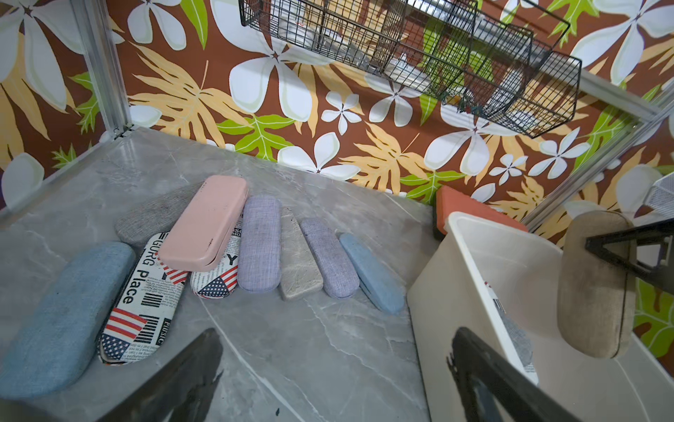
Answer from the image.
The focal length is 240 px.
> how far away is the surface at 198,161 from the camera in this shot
20.4 inches
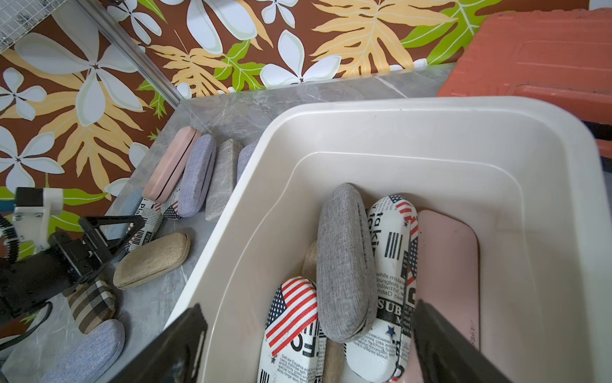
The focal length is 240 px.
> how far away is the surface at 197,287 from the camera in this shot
7.0 inches
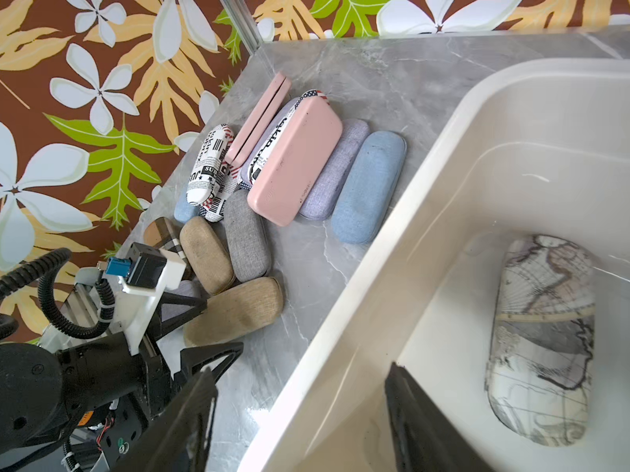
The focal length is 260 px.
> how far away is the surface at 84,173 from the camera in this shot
20.2 inches
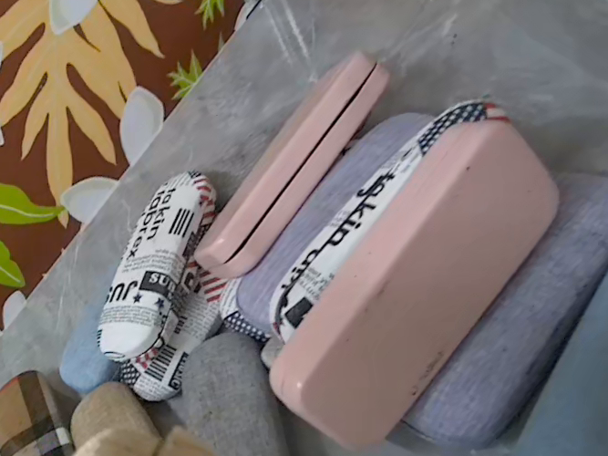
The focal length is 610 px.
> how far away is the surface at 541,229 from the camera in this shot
15.3 inches
